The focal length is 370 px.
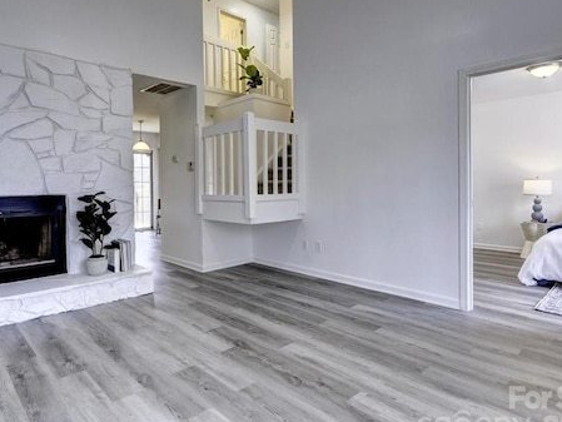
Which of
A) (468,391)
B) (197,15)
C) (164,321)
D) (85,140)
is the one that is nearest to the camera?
(468,391)

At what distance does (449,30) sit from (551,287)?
117 inches

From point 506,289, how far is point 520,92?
362cm

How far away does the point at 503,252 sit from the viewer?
672cm

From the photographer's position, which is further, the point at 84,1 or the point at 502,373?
the point at 84,1

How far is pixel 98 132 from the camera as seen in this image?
390 cm

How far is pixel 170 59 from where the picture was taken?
14.7 ft

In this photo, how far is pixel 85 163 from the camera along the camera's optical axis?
12.5 feet

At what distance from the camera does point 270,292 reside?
4.10 meters

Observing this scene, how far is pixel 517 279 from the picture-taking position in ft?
15.8

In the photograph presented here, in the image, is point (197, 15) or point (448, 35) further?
point (197, 15)

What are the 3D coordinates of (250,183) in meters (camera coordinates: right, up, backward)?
(-0.35, 0.31, -4.11)

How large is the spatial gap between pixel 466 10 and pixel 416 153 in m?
1.31

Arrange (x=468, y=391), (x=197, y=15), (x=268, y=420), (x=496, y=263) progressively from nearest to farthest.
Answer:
(x=268, y=420) → (x=468, y=391) → (x=197, y=15) → (x=496, y=263)

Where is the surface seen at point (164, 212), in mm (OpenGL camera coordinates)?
(-1817, -14, -5601)

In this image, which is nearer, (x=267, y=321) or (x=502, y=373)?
(x=502, y=373)

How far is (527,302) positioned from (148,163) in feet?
28.4

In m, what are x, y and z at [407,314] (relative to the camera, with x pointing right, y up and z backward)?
(1.09, -0.91, -3.51)

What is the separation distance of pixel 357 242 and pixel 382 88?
169cm

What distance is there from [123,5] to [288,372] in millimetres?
4176

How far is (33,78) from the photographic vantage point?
3362mm

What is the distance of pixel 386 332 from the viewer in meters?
3.10

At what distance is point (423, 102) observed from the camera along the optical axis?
3.73 m
